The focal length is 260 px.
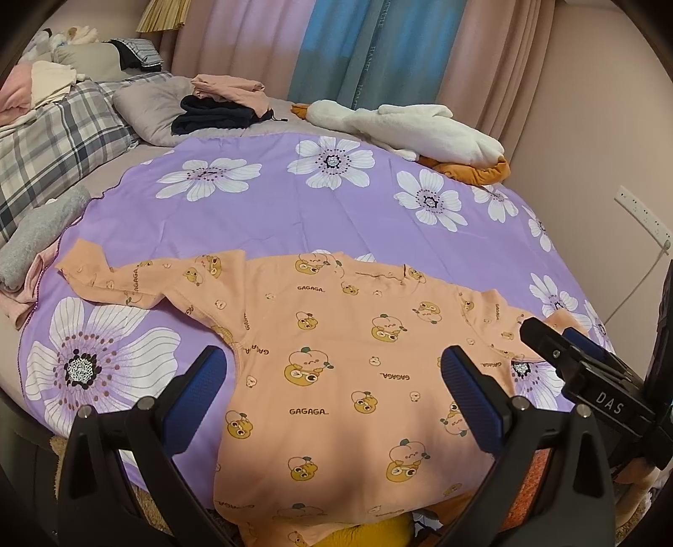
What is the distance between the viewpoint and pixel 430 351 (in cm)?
29.2

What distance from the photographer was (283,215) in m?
0.451

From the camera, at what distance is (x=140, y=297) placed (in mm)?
233

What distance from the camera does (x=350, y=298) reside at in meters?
0.330

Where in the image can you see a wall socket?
[639, 215]

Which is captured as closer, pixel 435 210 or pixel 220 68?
pixel 435 210

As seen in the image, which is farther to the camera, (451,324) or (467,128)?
(467,128)

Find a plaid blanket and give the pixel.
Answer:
(55, 139)

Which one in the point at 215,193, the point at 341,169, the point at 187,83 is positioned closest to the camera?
the point at 215,193

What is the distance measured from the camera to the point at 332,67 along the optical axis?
106.0 centimetres

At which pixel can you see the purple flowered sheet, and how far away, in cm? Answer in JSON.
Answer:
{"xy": [295, 219], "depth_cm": 45.0}

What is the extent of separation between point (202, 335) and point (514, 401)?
265 mm

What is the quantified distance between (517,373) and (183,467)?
0.420 metres

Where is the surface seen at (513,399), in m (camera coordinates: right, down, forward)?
(0.059, 0.042, 0.064)

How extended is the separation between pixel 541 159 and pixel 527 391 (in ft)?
5.245

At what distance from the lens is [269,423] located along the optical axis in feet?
0.615

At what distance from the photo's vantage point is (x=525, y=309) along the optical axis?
42.1 centimetres

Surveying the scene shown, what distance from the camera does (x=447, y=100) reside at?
3.805ft

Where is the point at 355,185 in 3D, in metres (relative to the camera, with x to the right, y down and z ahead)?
(0.044, -0.220, 0.613)

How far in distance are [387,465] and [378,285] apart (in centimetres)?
23.7
